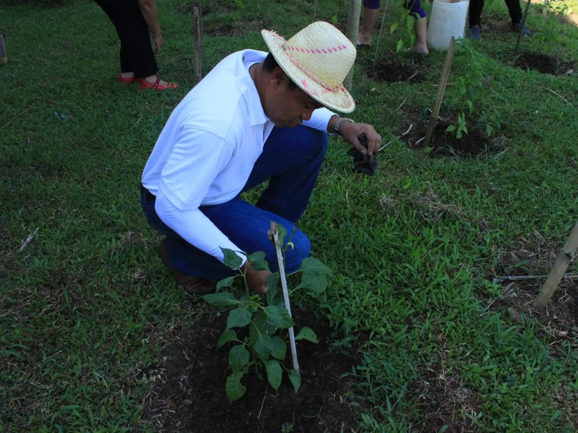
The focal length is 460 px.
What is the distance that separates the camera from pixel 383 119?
11.5ft

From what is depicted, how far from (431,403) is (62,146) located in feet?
9.33

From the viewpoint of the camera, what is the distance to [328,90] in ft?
5.26

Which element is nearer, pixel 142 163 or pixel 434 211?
pixel 434 211

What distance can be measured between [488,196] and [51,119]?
3196 millimetres

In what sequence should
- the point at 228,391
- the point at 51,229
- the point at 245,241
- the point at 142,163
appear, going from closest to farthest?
the point at 228,391
the point at 245,241
the point at 51,229
the point at 142,163

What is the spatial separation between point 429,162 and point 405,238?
818 millimetres

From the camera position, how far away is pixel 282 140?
2084 millimetres

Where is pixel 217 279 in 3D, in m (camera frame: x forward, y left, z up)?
(2.20, 0.34, -0.30)

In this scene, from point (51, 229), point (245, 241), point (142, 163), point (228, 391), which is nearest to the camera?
point (228, 391)

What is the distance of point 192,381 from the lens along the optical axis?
1874 millimetres

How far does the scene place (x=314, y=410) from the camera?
1767 millimetres

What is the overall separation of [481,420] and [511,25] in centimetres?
495

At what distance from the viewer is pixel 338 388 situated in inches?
72.4

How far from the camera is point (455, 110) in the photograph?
11.5ft

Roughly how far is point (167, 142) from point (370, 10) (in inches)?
137

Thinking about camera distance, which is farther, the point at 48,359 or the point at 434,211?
the point at 434,211

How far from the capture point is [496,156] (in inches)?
121

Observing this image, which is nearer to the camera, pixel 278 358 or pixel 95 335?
pixel 278 358

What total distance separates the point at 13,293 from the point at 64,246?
1.13 feet

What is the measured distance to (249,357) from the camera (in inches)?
64.6

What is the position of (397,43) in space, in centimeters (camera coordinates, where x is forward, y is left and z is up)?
(427, -102, 163)

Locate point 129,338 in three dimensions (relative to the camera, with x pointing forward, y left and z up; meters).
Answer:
(2.04, 0.71, -0.54)
